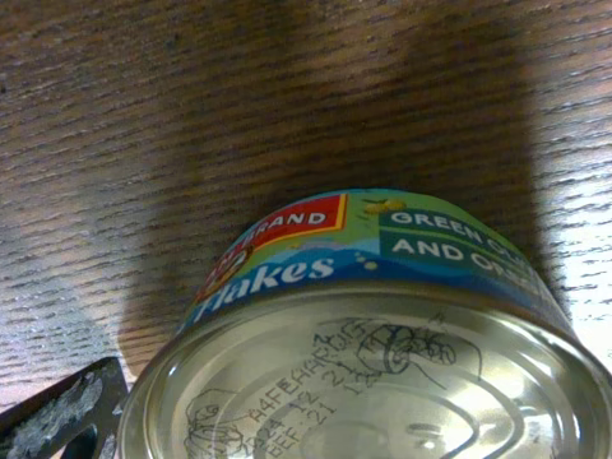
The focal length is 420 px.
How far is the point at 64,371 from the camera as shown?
0.355 ft

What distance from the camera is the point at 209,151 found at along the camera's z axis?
0.076 meters

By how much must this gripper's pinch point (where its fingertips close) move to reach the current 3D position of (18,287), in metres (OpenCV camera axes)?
(-0.071, -0.022, 0.002)

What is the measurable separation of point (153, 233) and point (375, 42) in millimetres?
56

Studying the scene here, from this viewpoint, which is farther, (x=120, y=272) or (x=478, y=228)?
(x=120, y=272)

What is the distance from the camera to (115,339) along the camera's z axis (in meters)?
0.101

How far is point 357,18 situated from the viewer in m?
0.063

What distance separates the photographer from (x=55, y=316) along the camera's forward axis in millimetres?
99

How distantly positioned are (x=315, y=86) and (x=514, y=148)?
0.036 m

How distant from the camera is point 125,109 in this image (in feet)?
0.243

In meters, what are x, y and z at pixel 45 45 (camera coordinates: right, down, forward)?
(-0.042, -0.030, 0.071)

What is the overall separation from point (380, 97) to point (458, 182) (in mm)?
21

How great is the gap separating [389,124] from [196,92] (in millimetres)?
33

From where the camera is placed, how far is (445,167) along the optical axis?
0.236ft

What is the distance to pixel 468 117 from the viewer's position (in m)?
0.067

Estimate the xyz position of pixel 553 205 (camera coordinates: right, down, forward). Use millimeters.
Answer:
(46, -4, 72)

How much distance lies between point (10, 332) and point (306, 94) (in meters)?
0.090

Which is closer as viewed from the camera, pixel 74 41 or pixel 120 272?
pixel 74 41

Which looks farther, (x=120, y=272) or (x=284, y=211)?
(x=120, y=272)

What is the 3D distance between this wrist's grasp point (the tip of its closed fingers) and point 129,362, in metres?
0.052

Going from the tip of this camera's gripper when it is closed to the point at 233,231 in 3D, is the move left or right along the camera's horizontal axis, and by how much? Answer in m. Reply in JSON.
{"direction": "left", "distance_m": 0.022}

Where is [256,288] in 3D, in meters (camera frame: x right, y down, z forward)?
(-0.006, 0.008, 0.055)

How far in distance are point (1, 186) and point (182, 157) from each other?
0.037m

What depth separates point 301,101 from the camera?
7.0 centimetres
